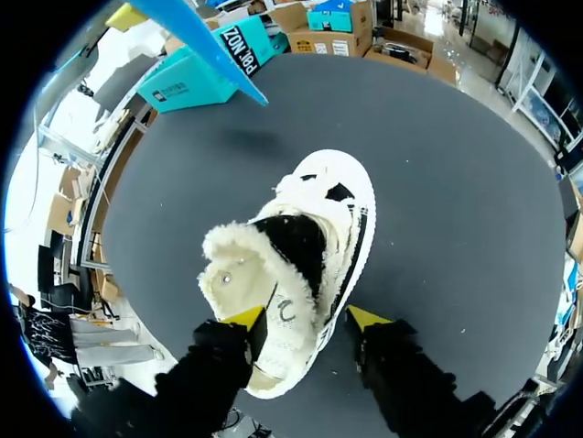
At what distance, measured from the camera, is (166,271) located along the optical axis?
0.840 feet

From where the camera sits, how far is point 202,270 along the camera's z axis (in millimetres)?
236

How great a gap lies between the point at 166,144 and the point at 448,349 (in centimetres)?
63.6

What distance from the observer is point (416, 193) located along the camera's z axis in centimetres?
19.0

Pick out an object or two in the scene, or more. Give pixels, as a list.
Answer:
- teal shoebox (190, 77)
- shoe (305, 246)

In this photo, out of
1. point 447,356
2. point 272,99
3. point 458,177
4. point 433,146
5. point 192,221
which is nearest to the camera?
point 447,356

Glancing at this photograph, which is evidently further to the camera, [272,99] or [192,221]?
[272,99]

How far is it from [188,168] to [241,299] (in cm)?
27.1

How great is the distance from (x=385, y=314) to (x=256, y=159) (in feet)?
0.834

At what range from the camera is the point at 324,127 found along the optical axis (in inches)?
9.84

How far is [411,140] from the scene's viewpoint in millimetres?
211

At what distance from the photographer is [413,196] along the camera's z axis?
0.190 m

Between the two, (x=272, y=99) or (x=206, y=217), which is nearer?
(x=206, y=217)

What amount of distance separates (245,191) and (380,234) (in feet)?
0.578

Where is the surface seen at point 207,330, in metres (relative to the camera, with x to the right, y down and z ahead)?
(-0.035, 0.044, 0.064)

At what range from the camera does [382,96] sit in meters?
0.246

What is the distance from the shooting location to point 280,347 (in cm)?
16.6

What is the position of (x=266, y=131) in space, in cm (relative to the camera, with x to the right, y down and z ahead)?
(-4.0, -13.6, 27.6)
